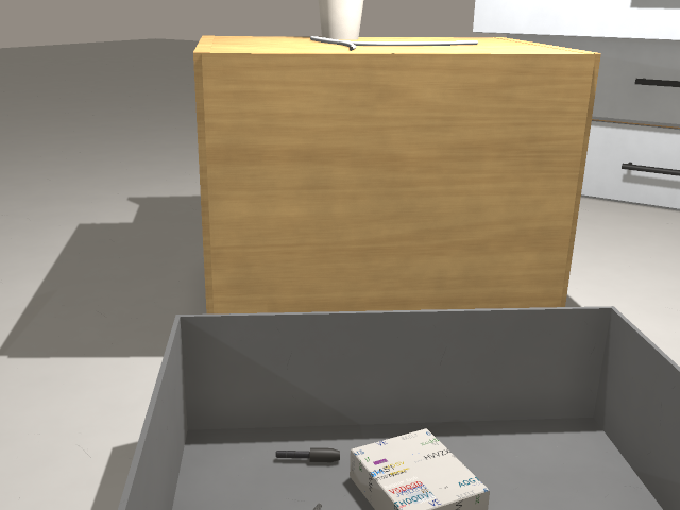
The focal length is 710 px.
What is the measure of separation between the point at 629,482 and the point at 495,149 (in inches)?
13.98

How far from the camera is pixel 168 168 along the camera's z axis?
5.403 ft

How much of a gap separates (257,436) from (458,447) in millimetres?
184

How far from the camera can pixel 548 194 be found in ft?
2.601

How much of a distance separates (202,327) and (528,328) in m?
0.297

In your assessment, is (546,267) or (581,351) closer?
(581,351)

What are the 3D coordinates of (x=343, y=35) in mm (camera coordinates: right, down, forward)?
(5, -282, 909)

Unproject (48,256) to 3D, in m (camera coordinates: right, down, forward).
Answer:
(-0.452, 0.002, 1.089)

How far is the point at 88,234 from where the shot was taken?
1193 mm

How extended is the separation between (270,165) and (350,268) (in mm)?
147

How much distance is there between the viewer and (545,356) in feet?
2.188

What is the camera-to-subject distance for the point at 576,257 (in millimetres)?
1129

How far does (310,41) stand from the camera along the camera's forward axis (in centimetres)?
86.7

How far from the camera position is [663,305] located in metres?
0.960

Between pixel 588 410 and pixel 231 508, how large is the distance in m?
0.357

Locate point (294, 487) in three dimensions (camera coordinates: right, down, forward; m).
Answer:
(-0.038, 0.193, 0.587)

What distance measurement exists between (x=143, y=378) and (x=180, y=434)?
0.526ft

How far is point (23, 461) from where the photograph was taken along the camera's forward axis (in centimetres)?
61.5

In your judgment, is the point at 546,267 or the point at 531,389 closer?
the point at 531,389

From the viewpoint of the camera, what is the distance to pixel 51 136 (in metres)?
1.981
